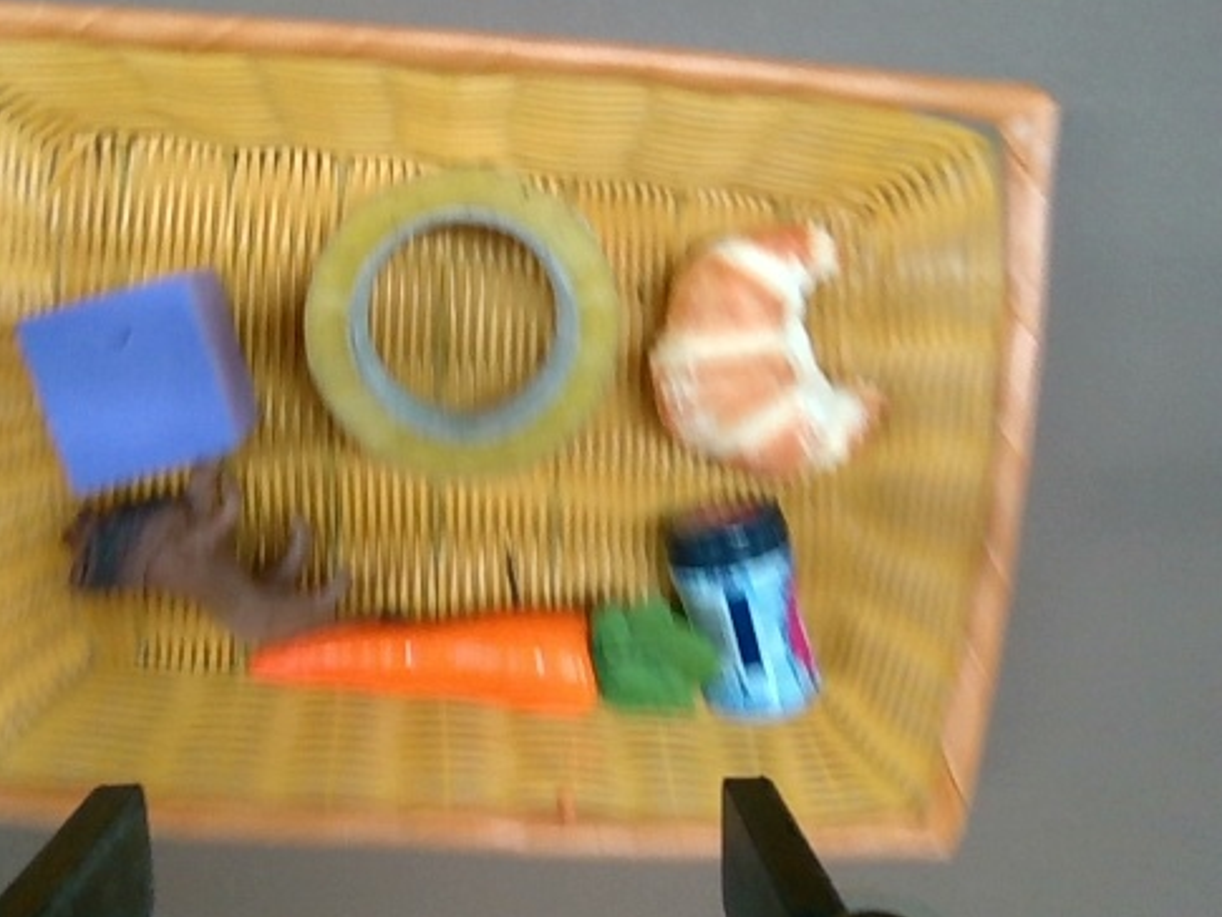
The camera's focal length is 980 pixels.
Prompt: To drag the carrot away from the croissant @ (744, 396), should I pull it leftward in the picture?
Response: yes

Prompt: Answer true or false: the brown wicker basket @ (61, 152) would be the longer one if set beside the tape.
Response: true

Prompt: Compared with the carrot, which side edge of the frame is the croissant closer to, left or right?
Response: right

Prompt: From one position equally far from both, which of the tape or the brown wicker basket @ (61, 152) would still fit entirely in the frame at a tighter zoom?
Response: the tape

